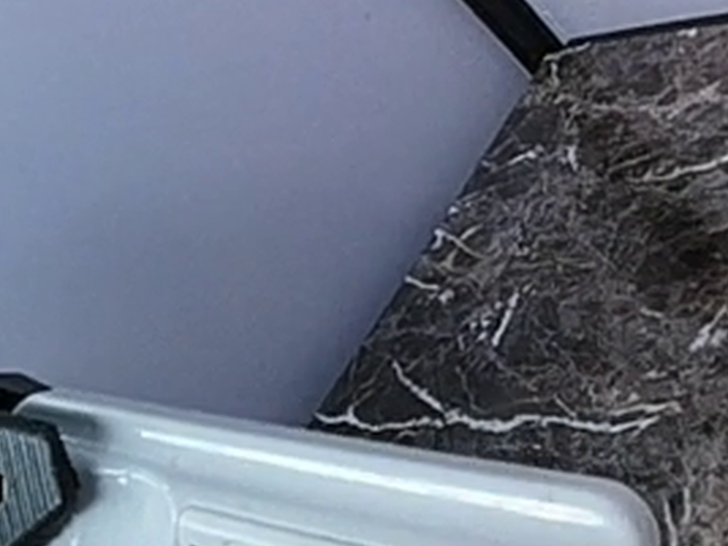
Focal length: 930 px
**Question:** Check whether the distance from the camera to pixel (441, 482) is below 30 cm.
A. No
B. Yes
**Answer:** B

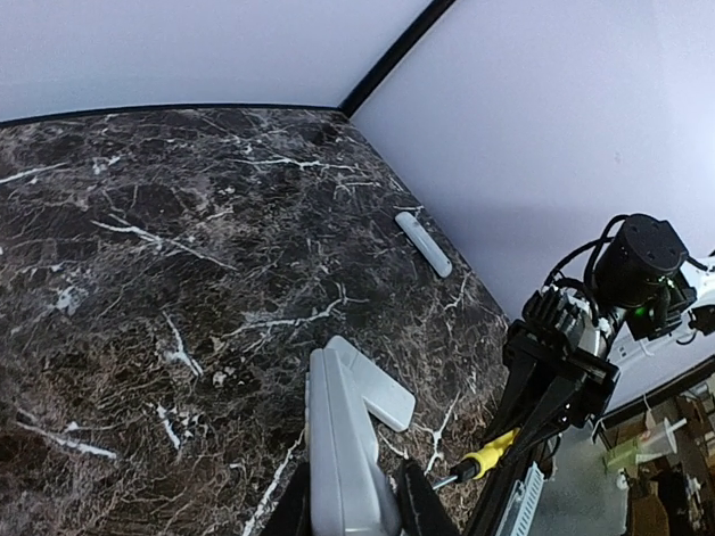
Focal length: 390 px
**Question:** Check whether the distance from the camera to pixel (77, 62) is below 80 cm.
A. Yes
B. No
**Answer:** A

